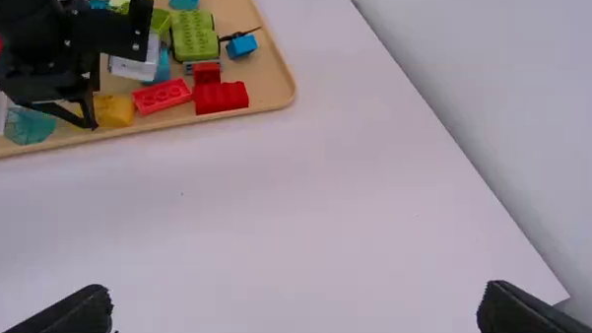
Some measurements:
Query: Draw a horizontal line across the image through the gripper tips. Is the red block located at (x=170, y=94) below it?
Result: No.
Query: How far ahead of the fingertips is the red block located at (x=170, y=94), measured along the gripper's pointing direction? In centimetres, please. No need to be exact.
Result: The forward distance from the fingertips along the gripper's axis to the red block located at (x=170, y=94) is 38 cm.
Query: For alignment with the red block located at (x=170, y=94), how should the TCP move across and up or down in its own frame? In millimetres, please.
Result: To line the gripper up with the red block located at (x=170, y=94) in its own frame, it should move 151 mm left and 54 mm down.
